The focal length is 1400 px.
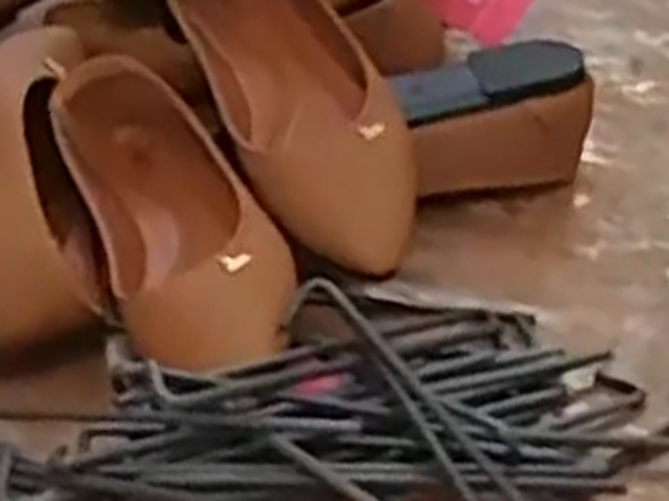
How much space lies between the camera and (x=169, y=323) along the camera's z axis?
0.644 metres

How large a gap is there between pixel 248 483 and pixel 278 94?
253 mm

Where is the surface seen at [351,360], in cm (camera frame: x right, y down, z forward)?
(0.8, 4.8, 61.6)

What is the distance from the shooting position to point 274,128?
0.728m

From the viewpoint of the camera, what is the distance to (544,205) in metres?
0.785

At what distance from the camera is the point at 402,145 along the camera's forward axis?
718mm

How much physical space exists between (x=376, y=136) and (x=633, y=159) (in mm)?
195

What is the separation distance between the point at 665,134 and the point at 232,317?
0.334 metres

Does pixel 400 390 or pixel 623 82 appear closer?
pixel 400 390

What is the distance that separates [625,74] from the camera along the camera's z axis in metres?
0.896

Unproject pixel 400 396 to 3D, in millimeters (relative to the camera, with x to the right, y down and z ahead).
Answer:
(28, 63, 597)

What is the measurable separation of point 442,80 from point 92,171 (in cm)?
20.0

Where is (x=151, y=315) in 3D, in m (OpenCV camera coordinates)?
(-0.085, 0.030, 0.645)

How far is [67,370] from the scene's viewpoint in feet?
2.180

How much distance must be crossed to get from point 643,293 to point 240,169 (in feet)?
0.714

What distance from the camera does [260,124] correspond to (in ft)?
2.410

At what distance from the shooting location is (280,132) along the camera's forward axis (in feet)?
2.381

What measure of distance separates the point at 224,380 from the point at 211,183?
0.629 ft

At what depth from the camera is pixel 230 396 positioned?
1.881 ft
